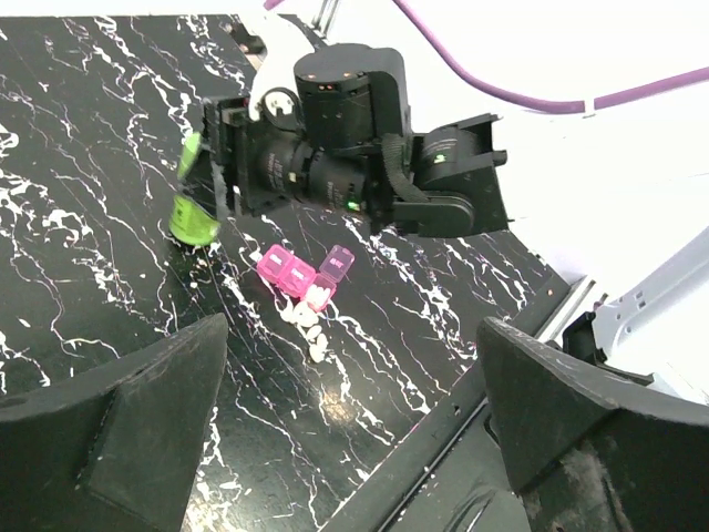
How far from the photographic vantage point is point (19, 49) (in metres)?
0.518

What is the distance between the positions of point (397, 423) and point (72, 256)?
360mm

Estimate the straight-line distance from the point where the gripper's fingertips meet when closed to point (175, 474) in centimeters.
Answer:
6.8

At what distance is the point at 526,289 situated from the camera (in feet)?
2.181

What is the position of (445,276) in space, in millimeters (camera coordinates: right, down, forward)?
(125, 9, 604)

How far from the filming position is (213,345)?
0.135 metres

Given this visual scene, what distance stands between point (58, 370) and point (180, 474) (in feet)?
1.026

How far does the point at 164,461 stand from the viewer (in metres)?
0.102

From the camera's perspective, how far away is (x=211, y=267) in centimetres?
46.1

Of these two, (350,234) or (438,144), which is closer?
(438,144)

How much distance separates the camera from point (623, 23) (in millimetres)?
581

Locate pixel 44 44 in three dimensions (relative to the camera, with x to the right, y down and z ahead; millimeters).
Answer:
(-392, -283, 538)

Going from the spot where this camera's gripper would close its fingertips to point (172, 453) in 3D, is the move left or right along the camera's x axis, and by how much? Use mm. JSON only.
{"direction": "left", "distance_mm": 44}

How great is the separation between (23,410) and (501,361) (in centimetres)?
11.1

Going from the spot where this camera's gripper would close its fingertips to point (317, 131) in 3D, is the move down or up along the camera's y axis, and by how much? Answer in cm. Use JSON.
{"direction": "up", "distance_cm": 11.3}

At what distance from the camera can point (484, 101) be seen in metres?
0.746

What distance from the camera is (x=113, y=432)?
0.263 ft

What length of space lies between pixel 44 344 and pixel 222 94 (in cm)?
42.0

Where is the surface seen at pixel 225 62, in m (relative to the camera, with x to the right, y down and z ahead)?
(-0.204, -0.324, 0.670)

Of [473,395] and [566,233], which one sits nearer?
[473,395]

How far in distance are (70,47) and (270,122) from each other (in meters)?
0.417

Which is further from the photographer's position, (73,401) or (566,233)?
(566,233)

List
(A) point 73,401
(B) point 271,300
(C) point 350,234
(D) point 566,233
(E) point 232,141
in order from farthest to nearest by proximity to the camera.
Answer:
1. (D) point 566,233
2. (C) point 350,234
3. (B) point 271,300
4. (E) point 232,141
5. (A) point 73,401

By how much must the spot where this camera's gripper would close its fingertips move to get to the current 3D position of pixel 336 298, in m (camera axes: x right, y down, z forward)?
(-0.021, 0.014, 0.357)

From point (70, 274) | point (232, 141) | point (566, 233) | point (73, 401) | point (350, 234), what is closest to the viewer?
point (73, 401)

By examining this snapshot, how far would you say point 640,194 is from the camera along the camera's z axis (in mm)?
652

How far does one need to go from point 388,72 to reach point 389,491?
0.364 meters
